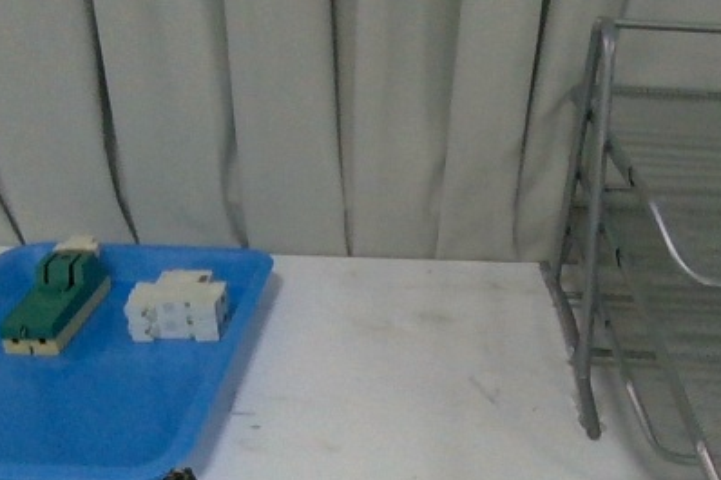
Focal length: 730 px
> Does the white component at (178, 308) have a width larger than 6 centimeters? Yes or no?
yes
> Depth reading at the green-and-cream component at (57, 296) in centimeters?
63.9 centimeters
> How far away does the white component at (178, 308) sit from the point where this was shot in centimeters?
61.8 centimeters
